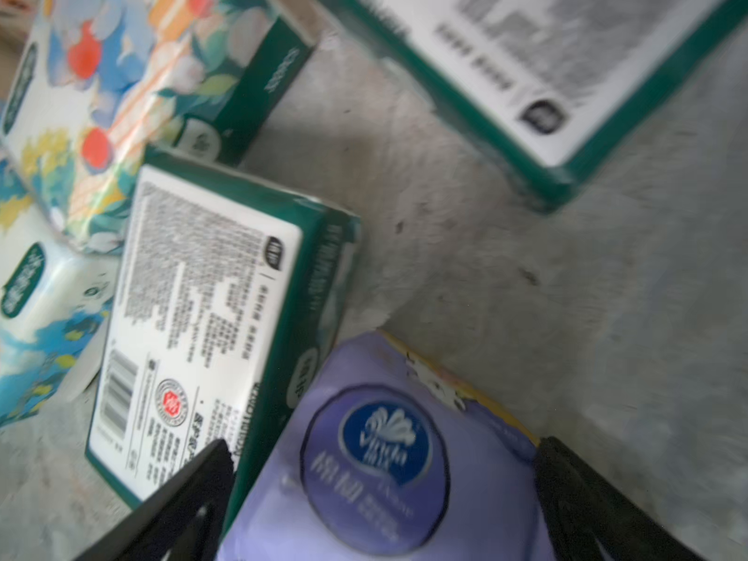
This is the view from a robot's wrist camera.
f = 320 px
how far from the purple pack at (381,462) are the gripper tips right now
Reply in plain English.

The straight-line distance between the gripper tips and the purple pack at (381,462) is 0.3 cm.

